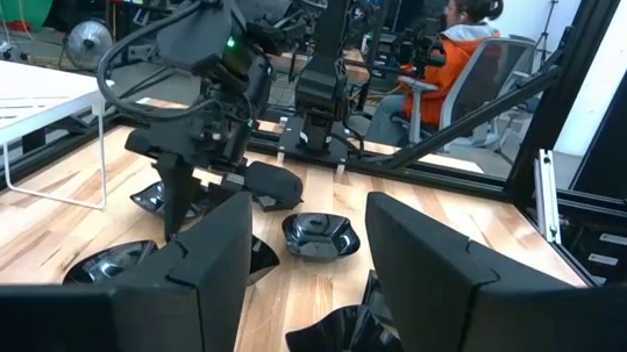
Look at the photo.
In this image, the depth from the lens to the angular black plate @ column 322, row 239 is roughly 41.9 cm.
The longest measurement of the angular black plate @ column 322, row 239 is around 8.3 cm.
